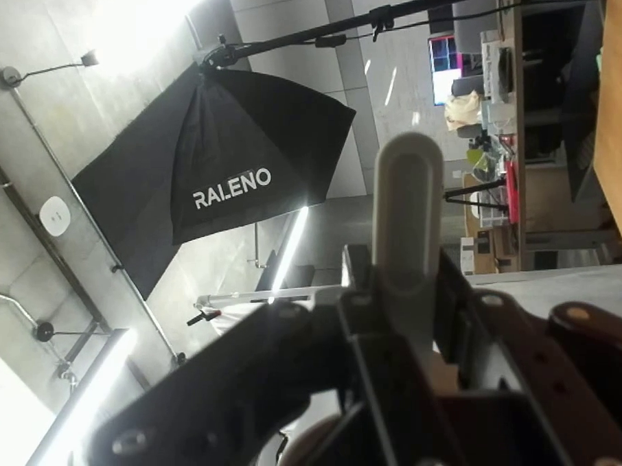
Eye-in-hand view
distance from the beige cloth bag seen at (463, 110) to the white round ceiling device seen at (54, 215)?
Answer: About 264.9cm
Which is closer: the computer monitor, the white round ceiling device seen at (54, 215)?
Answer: The white round ceiling device
